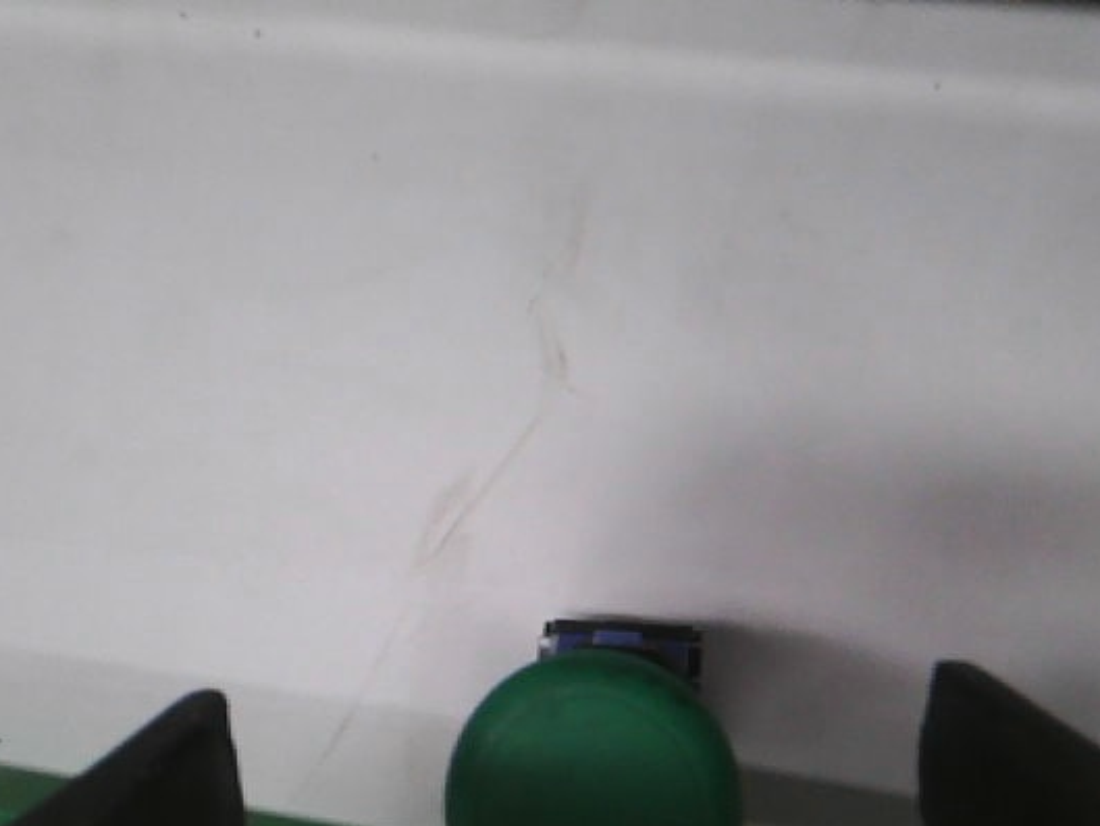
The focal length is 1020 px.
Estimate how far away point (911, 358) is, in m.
0.21
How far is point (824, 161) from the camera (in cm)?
21.5
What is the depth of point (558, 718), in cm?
13.5
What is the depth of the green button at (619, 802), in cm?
13.3
